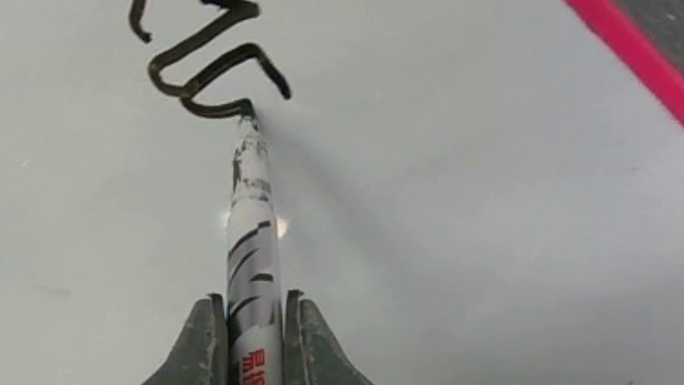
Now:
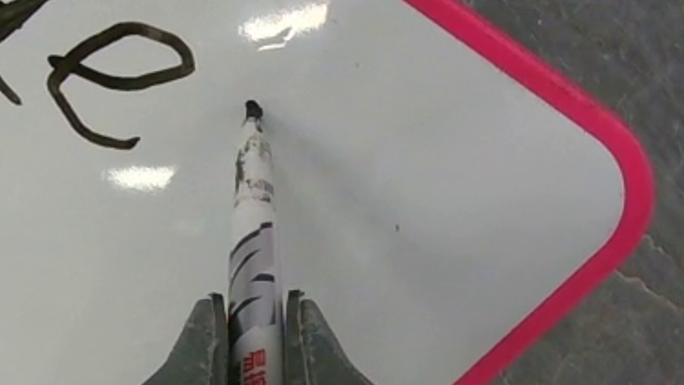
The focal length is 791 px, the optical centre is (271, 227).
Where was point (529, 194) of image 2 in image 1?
out of view
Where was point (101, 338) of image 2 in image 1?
out of view
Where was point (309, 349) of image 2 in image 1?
on the gripper
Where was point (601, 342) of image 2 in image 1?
out of view
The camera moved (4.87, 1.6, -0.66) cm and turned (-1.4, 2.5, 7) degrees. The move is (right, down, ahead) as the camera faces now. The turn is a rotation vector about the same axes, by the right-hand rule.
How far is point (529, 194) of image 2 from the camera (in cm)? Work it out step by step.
Match in image 1: out of view, so can't triangulate
Estimated depth ~ 17.7 cm
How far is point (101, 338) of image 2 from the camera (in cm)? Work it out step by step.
Match in image 1: out of view, so can't triangulate
Estimated depth ~ 21.9 cm
